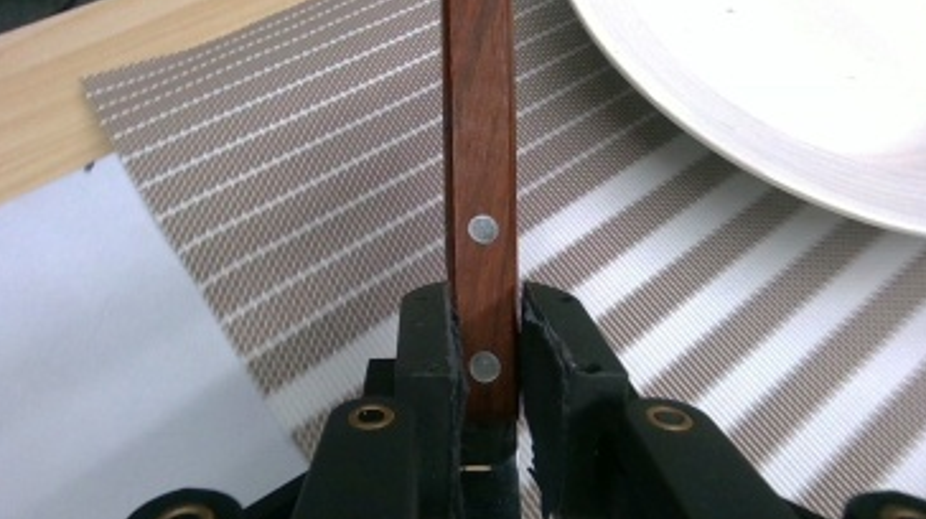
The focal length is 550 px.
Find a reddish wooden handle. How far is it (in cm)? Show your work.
Location: (476, 19)
Edges: (446, 206), (514, 205)
Apparent size = sqrt((514 - 446)^2 + (206 - 205)^2) = 68 px
Real size ≈ 1.2 cm
Depth = focal length * real size / apparent size = 550 * 1.2 / 68 = 9.7 cm
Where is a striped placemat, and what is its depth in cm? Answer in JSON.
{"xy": [787, 316], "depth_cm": 16.6}
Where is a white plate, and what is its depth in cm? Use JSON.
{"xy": [817, 80], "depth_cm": 20.0}
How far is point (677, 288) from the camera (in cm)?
16.6
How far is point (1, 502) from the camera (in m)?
0.129
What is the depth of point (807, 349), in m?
0.162
